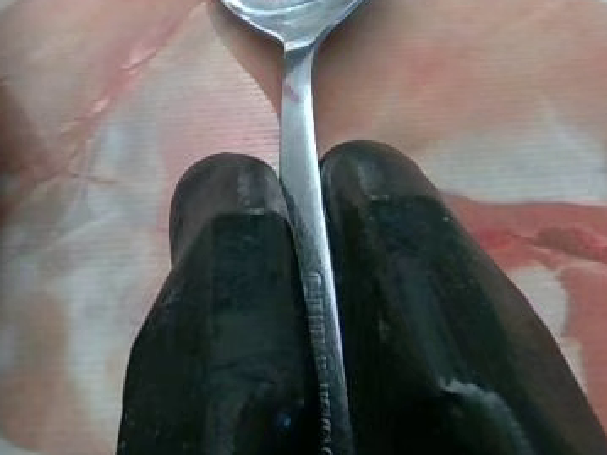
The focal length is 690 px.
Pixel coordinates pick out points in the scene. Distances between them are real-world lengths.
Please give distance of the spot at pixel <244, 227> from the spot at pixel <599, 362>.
2.2 inches.
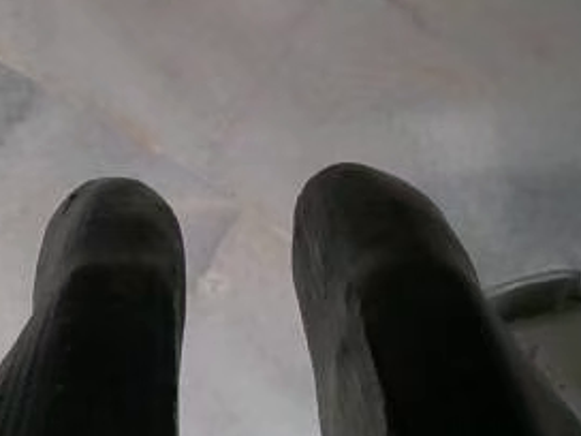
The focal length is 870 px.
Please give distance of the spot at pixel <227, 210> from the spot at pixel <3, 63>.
8.0 inches.
